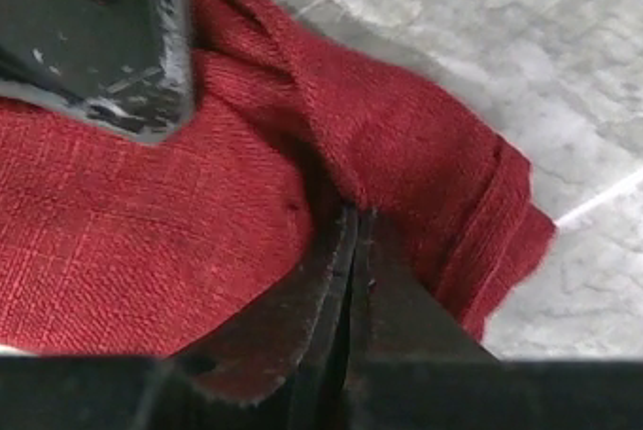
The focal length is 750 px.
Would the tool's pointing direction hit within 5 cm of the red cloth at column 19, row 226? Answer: no
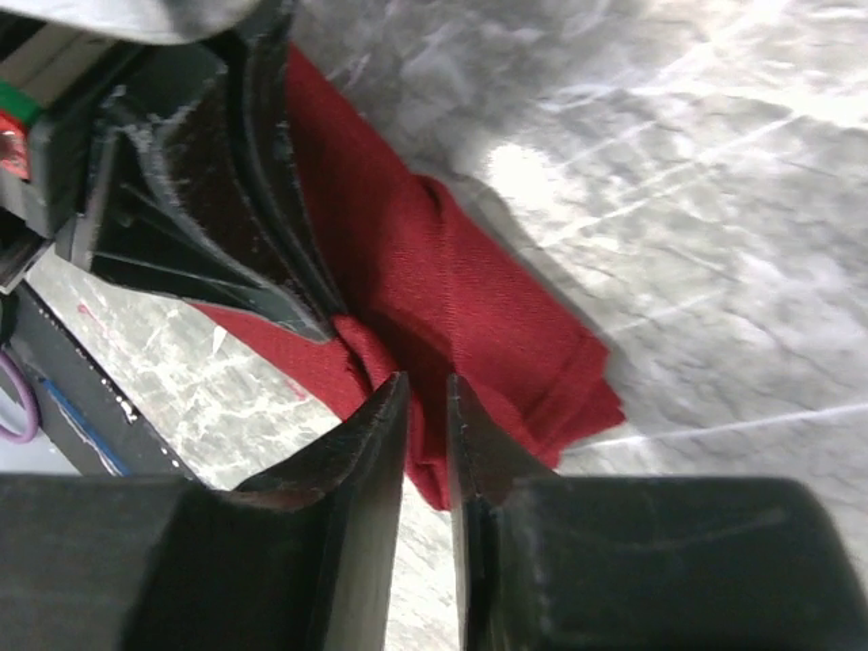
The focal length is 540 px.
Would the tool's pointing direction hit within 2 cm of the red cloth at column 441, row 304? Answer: yes
